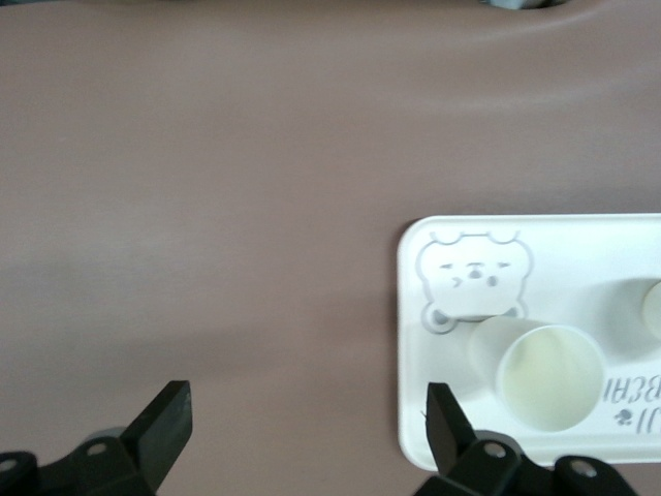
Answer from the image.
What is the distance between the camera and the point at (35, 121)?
34 centimetres
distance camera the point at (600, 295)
36 centimetres
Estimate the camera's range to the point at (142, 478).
9 centimetres
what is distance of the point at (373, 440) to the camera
36 centimetres
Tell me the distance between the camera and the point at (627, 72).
35 centimetres
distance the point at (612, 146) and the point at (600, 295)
13 centimetres
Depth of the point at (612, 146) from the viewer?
35 centimetres
